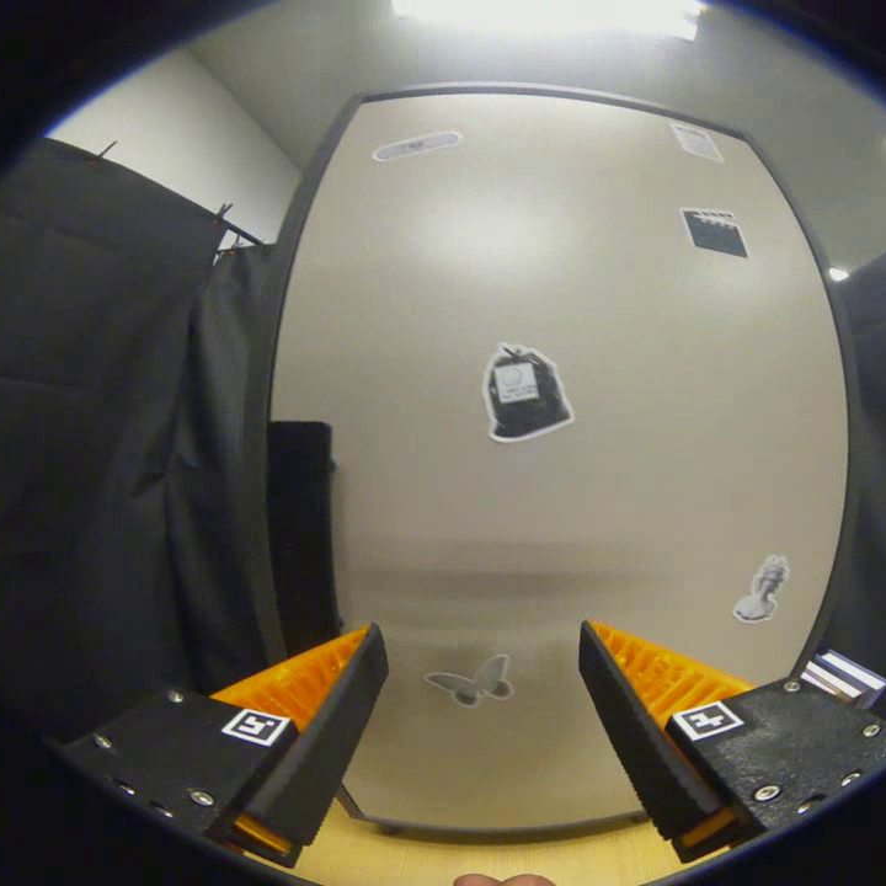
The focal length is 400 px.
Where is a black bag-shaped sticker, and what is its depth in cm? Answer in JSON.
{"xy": [529, 410], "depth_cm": 19.2}
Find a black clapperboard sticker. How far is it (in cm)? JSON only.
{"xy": [709, 223], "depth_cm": 18.7}
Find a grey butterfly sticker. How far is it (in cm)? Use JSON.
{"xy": [753, 610], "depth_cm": 19.4}
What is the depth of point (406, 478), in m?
0.193
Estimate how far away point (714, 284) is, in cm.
18.8
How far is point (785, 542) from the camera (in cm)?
19.2
